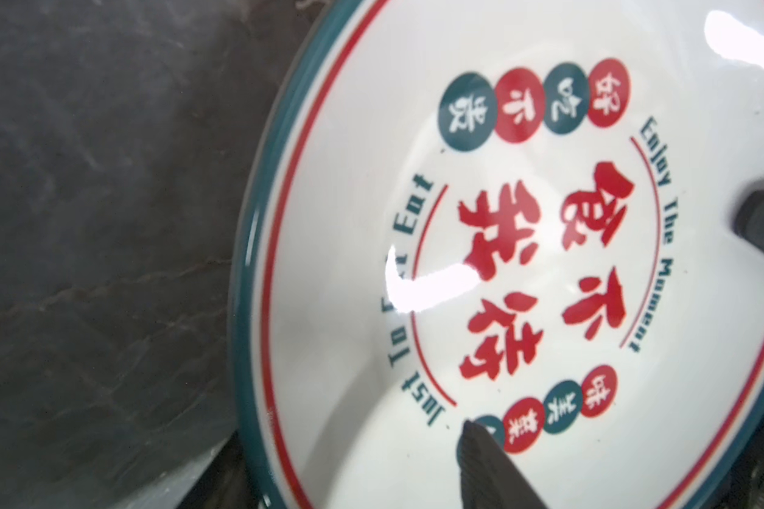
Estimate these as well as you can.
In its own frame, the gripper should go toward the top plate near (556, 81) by 54 millimetres to the right and 67 millimetres up.
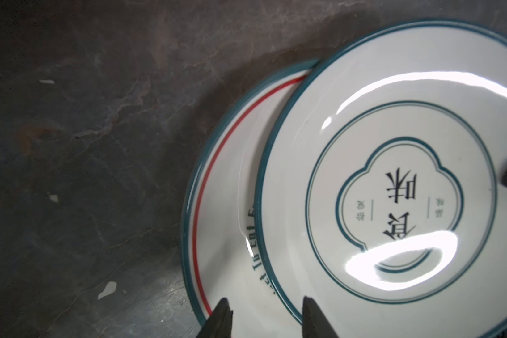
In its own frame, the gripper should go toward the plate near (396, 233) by 89 millimetres to the right and 0 millimetres up.
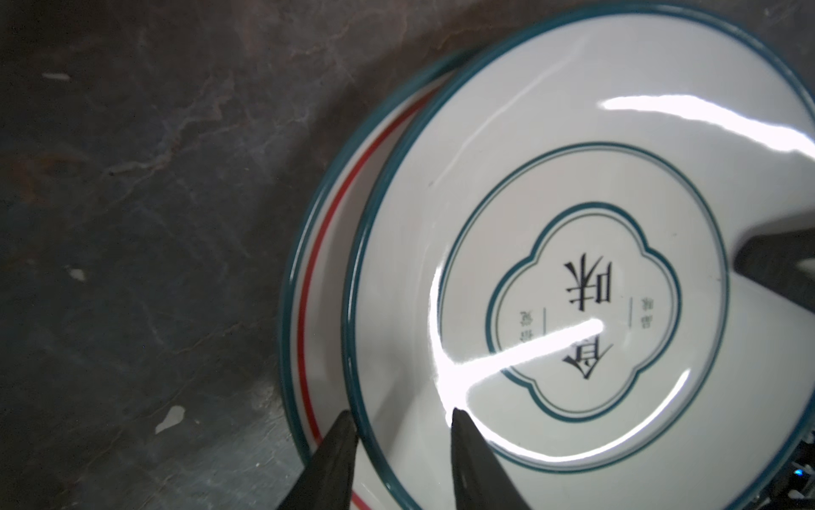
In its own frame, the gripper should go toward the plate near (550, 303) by 63 millimetres to the right and 18 millimetres up.
